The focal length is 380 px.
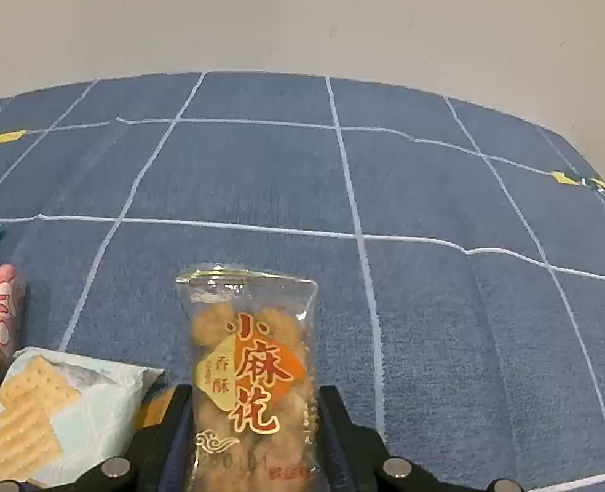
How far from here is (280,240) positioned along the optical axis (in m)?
0.18

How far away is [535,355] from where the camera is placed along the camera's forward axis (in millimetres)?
149

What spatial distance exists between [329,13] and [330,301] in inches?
12.20

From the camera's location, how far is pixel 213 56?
0.36 metres

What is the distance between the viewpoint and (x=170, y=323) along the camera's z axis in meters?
0.14

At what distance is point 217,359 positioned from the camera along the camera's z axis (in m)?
0.11

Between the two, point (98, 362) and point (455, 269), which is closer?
point (98, 362)

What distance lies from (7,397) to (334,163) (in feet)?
0.72

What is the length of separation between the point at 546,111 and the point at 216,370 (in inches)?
18.52

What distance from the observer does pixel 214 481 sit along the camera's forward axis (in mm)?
87

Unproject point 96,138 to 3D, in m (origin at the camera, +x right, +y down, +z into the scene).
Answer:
(-0.158, -0.090, 0.257)

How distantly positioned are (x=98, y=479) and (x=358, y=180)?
0.21 meters

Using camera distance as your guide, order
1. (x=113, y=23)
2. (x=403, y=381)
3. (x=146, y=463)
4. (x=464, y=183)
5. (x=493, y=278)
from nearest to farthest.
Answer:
(x=146, y=463) < (x=403, y=381) < (x=493, y=278) < (x=464, y=183) < (x=113, y=23)

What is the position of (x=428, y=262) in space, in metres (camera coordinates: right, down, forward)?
(0.064, 0.007, 0.184)

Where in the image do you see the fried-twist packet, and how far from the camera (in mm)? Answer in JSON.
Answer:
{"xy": [251, 399], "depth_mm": 103}

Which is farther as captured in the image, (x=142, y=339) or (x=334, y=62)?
(x=334, y=62)

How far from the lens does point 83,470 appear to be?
0.08m

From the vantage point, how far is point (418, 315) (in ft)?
0.52
